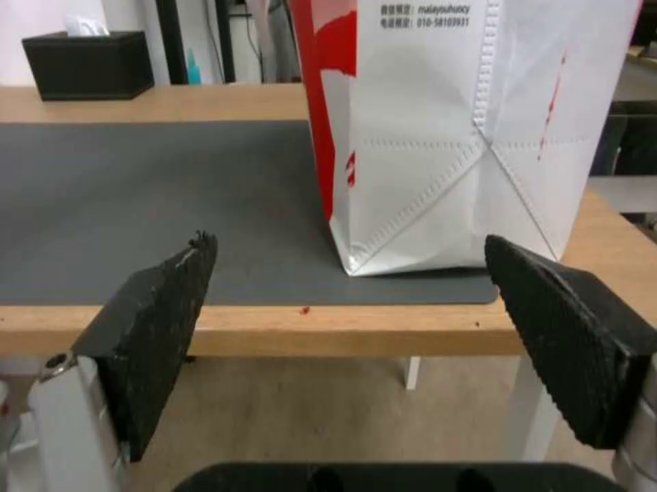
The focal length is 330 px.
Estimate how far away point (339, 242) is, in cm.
30.0
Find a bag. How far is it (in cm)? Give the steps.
Position in the image: (424, 137)
Opposite edges: (313, 138), (599, 138)
Span in the image = 599 − 313 = 286 px
Real span ≈ 23.0 cm
Depth = focal length × real span ÷ span in the image = 330 × 23.0 ÷ 286 = 26.5 cm
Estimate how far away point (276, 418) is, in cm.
108.8
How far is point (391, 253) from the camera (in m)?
0.288
